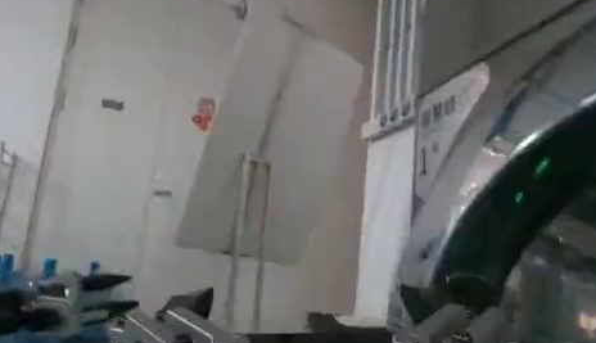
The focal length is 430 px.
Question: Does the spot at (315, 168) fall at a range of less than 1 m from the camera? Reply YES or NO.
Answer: NO

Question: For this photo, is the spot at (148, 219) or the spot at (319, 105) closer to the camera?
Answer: The spot at (319, 105)

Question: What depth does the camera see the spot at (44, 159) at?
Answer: About 2.80 m

